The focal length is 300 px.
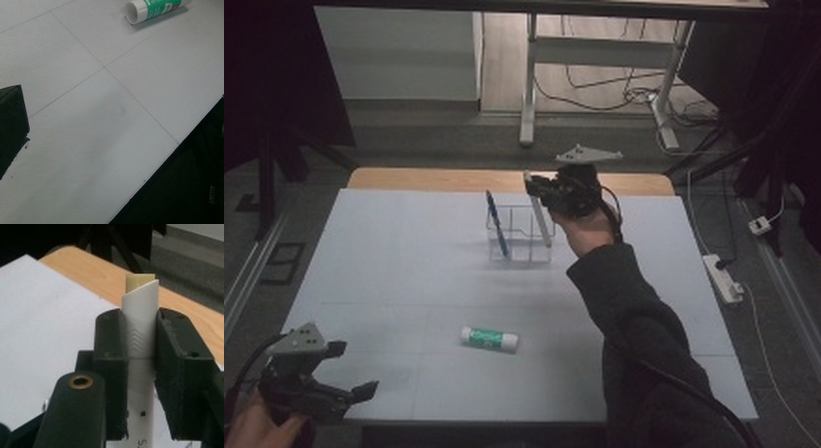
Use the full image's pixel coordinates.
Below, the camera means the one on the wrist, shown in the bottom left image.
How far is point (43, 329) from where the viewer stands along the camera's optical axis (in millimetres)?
409

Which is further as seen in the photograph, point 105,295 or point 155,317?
point 105,295

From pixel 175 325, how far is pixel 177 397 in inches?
0.92

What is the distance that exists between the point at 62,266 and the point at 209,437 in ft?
1.70

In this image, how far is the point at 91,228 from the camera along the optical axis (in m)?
1.43

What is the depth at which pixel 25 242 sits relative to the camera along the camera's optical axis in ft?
3.79

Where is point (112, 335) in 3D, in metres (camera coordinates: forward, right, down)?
(0.086, 0.000, 0.000)

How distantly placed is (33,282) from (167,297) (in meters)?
0.22

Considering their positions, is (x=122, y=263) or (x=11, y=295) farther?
(x=122, y=263)

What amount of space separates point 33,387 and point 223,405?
30.4 cm

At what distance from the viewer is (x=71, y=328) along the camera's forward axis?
407 mm

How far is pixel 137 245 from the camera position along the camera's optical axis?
1454 mm

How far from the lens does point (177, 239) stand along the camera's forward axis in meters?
1.83

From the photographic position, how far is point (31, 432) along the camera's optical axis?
0.217 ft

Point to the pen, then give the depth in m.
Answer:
(141,309), 0.093 m

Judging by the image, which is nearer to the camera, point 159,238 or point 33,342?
point 33,342

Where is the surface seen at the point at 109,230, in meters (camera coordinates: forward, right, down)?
(1.418, -0.010, -0.510)

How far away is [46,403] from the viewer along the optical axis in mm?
328
